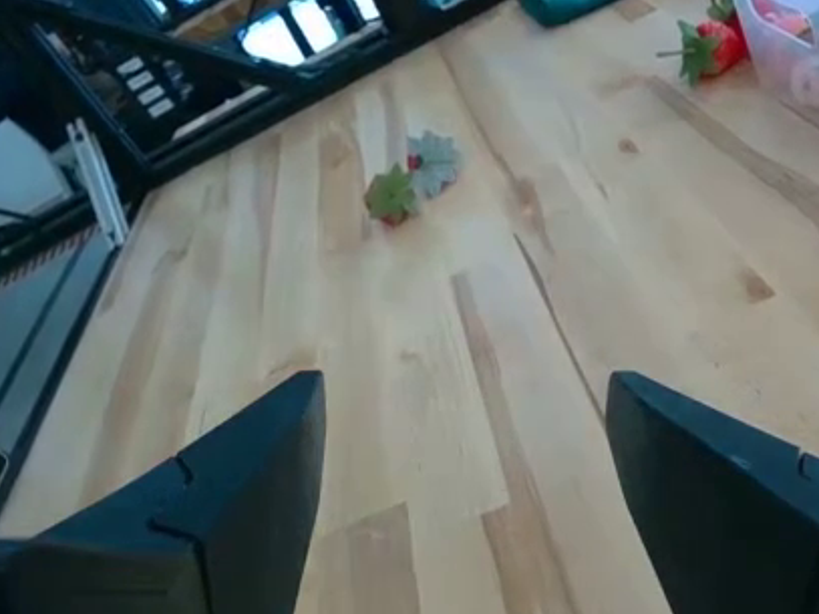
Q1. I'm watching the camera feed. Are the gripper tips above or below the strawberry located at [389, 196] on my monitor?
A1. below

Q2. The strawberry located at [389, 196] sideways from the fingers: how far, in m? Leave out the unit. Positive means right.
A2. -0.035

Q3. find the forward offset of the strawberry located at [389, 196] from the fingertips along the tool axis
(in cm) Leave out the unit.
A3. 33.2

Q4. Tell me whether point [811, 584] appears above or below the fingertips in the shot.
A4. below

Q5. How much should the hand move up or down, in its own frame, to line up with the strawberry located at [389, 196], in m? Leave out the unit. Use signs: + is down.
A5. 0.039

